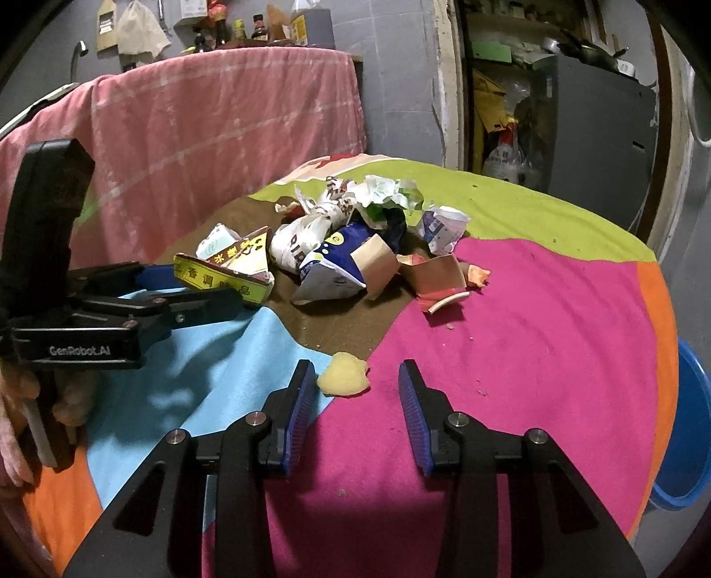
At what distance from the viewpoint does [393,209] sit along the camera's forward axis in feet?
0.607

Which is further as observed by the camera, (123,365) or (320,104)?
(320,104)

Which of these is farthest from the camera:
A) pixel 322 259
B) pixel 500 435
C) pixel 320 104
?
pixel 320 104

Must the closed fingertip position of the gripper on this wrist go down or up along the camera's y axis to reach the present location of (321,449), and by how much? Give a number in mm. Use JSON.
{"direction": "down", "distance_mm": 26}

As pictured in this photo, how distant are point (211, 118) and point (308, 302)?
0.315m

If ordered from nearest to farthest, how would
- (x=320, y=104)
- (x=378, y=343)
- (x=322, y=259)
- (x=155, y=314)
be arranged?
(x=155, y=314) < (x=378, y=343) < (x=322, y=259) < (x=320, y=104)

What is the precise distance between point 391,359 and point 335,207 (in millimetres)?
122

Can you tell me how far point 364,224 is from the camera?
0.193m

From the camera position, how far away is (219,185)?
33.4 cm

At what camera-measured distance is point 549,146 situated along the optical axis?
2.418 feet

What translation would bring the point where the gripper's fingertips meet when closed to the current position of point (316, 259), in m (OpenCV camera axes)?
(-0.021, -0.056, 0.016)

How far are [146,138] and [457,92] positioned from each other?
683 mm

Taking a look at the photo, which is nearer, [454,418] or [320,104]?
[454,418]

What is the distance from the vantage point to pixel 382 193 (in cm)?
18.3

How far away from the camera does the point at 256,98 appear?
321 mm

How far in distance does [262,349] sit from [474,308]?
120 millimetres

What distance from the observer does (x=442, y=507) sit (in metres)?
0.076

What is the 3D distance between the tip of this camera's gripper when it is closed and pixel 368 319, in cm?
3.1

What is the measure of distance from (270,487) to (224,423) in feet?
0.114

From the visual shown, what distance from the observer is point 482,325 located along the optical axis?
5.43 inches

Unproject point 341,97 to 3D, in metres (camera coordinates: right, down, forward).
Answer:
(-0.024, -0.445, 0.492)

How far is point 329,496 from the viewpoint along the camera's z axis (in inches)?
3.33

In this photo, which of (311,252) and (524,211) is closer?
(311,252)

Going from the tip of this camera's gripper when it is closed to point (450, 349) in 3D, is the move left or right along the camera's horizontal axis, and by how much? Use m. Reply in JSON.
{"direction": "right", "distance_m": 0.048}

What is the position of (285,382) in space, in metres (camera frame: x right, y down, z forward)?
(-0.032, 0.040, 0.122)

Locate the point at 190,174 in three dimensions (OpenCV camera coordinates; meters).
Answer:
(-0.212, -0.158, 0.285)

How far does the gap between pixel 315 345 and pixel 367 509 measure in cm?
8.5
